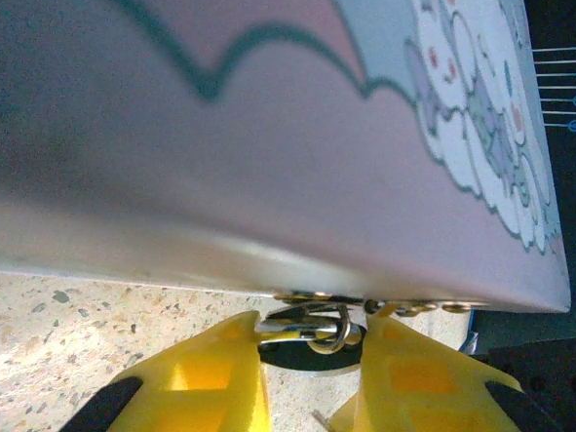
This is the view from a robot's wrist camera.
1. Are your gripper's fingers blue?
No, they're yellow.
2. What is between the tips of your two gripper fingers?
A shiny metal clasp or ring.
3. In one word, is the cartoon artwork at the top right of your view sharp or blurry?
Blurry
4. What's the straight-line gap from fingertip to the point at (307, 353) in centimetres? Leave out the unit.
0.7
